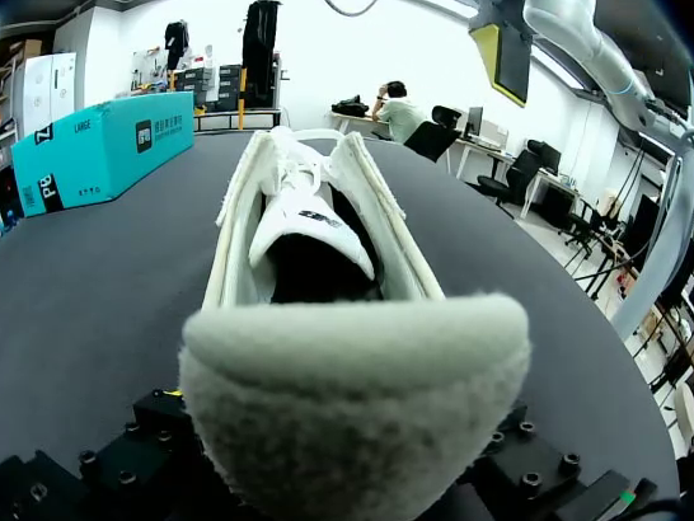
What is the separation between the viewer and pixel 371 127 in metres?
2.48

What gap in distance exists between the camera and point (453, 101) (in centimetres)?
278.0

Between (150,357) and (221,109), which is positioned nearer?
(150,357)

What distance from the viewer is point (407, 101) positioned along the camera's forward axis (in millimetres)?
2117

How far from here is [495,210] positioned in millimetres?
468

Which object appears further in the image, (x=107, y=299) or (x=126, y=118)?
(x=126, y=118)

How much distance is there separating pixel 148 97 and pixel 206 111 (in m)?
2.47

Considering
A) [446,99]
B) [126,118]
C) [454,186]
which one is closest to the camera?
[126,118]

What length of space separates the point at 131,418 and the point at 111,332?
7.0cm

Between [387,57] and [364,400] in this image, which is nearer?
[364,400]

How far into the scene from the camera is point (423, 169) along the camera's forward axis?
0.62m

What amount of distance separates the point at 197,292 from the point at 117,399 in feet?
0.32

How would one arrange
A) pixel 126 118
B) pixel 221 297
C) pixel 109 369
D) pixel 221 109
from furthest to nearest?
pixel 221 109, pixel 126 118, pixel 109 369, pixel 221 297

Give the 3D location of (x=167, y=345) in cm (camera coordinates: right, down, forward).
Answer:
(-10.9, 5.0, 13.1)

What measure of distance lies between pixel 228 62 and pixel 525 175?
335.2 centimetres

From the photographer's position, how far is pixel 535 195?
3.52 meters

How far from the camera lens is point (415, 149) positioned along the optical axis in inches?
79.51

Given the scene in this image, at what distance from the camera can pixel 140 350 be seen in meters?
0.12

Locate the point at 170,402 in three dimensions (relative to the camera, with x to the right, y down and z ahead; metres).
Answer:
(-0.052, 0.041, 0.058)

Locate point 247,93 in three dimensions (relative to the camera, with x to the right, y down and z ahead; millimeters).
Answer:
(-883, -1561, 2002)

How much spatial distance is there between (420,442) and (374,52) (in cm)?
335.9

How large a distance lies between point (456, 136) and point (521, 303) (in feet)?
6.92

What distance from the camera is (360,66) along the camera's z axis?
2451 millimetres
